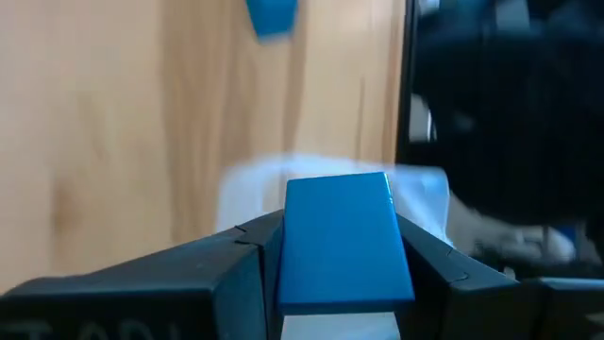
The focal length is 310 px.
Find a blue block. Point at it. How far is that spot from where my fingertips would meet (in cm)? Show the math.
Where the fingertips would meet: at (333, 227), depth ≈ 11.0 cm
Blue block: at (344, 275), depth ≈ 7.1 cm
Ahead = object depth − fingertip depth = 7.1 − 11.0 = -3.9 cm
Right of the fingertips ≈ -0.1 cm
Down from the fingertips ≈ 0.5 cm
Distance = √(ahead² + right² + down²) = √((-3.9)² + (-0.1)² + 0.5²) = 3.9 cm
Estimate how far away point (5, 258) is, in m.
0.142
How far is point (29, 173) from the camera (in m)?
0.145
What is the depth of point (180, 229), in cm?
19.2
